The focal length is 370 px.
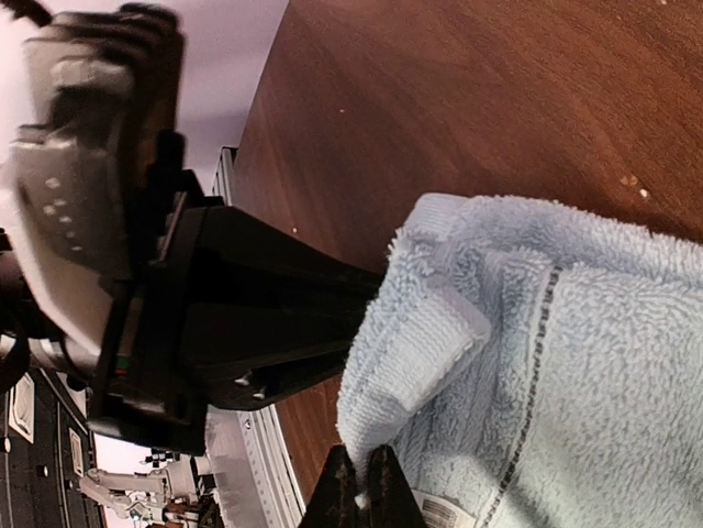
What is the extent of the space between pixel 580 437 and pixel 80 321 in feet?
0.425

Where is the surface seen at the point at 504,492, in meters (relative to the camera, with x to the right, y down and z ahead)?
(0.040, 0.062, 0.082)

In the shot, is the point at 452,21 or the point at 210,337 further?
the point at 452,21

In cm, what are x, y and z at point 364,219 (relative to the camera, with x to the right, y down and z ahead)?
(0.3, -2.0, 17.3)

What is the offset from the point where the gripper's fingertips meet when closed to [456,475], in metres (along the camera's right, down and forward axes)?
(0.027, 0.007, 0.001)

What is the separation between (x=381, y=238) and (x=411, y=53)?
0.082 meters

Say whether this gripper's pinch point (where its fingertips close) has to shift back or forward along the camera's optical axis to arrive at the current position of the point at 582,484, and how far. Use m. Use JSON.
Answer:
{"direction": "back", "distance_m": 0.028}

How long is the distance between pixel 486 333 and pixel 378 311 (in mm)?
25

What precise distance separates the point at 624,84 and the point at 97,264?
129mm

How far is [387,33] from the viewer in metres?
0.157

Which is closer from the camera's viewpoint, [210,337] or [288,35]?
[210,337]

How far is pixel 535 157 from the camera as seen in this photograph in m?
0.096

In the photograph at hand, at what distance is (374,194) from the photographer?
16.6 cm

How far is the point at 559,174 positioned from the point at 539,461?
7.4 centimetres

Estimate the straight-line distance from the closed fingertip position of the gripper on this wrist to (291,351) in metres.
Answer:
0.037

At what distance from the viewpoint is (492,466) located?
8.5 centimetres

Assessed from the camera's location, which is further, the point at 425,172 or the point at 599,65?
the point at 425,172

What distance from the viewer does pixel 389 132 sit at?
0.156m

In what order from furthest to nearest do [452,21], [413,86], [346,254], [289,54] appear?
[289,54] > [346,254] > [413,86] > [452,21]

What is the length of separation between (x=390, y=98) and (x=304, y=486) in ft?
0.840

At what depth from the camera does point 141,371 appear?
0.087 metres

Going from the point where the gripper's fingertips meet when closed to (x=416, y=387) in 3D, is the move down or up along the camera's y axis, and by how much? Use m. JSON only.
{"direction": "up", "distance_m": 0.027}

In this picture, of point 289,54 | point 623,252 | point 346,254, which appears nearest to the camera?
point 623,252

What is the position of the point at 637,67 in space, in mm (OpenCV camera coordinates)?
(70, -48, 66)

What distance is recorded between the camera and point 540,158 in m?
0.094

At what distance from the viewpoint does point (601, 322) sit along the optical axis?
6.5 centimetres

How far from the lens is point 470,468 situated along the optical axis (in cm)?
9.0
